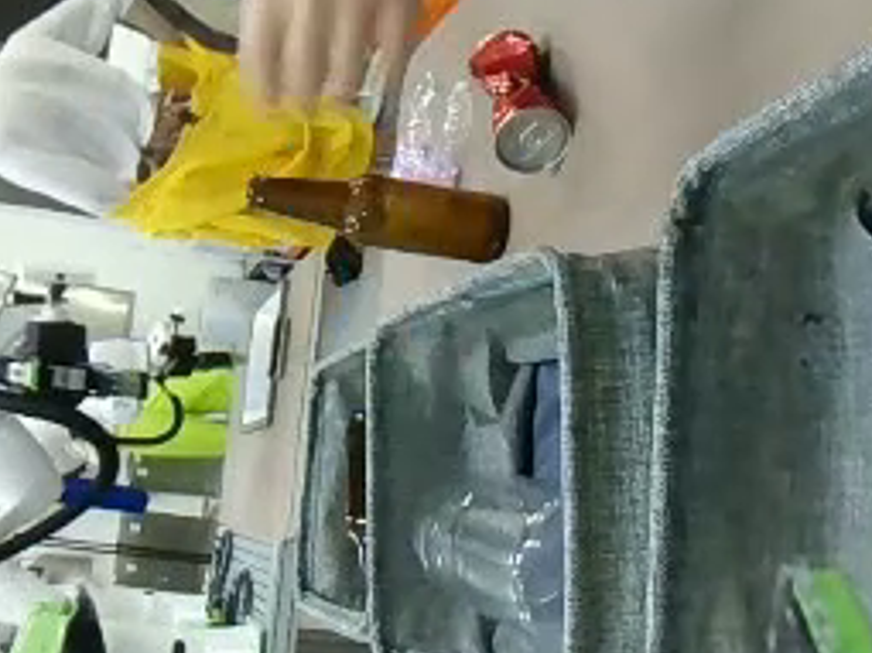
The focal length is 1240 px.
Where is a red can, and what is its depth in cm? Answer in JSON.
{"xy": [507, 63], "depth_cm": 85.9}
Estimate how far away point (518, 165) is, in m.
0.877
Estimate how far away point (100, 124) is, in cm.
263.8
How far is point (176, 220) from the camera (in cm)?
274.7
